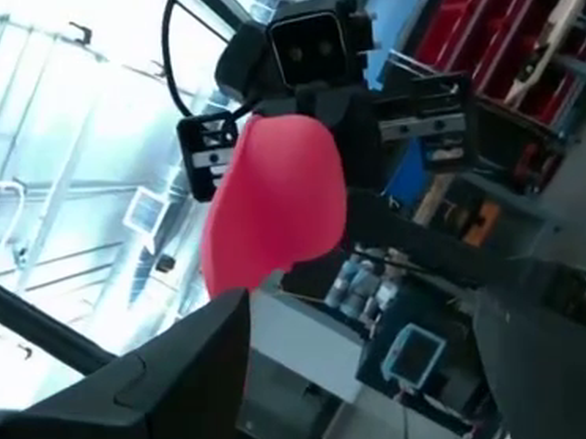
Q1. Using depth, how far is the spot at (x=583, y=76) from the spot at (x=68, y=222) in metres? Return JSON.
A1. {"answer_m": 3.52}

Q2. Say how far the spot at (x=68, y=280) is from the spot at (x=82, y=158). [metres] Return JSON.
A2. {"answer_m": 1.02}

Q3. Range to the spot at (x=68, y=222) in metres? Return JSON.
A3. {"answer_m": 3.62}

Q4. What's the camera's distance to the spot at (x=68, y=280) in metres? Return JSON.
A4. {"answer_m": 3.87}

Q5. How far off is the spot at (x=583, y=76) from whoever took this picture in metres? Return JSON.
A5. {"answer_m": 3.04}

Q6. Please report the distance between the lens and the spot at (x=311, y=435). [metres] Return JSON.
A6. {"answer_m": 5.15}

Q7. Of the spot at (x=314, y=52) and the spot at (x=82, y=158), which sits deeper in the scene? Return JSON.
A7. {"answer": "spot at (x=82, y=158)"}

